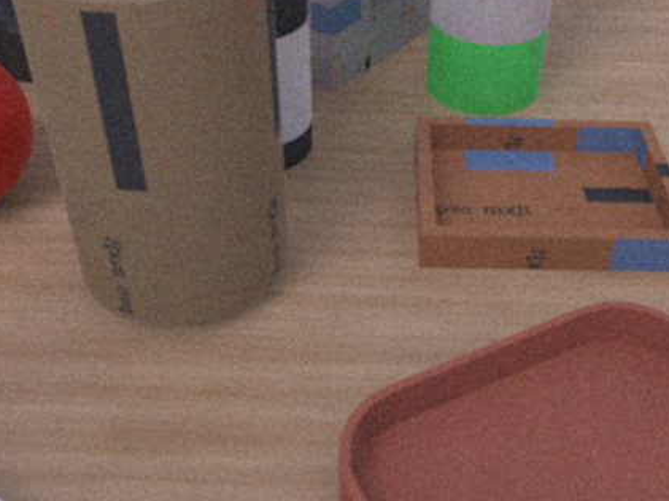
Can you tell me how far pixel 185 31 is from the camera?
0.248 m

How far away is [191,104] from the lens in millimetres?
263

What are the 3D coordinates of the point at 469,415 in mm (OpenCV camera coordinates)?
(45, 54, 290)

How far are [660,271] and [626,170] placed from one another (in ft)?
0.215

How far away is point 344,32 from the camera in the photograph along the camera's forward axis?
1.435 ft

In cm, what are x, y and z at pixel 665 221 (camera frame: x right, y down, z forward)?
(14.0, -1.2, 35.9)

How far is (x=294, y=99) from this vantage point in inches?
15.03

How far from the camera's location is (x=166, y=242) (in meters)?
0.294

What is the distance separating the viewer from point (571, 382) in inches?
11.77

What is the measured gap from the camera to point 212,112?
268 millimetres

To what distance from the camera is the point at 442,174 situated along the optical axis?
0.392 m

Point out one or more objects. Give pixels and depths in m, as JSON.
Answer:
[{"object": "tray", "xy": [549, 193], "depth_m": 0.380}, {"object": "jar", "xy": [154, 75], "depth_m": 0.254}]
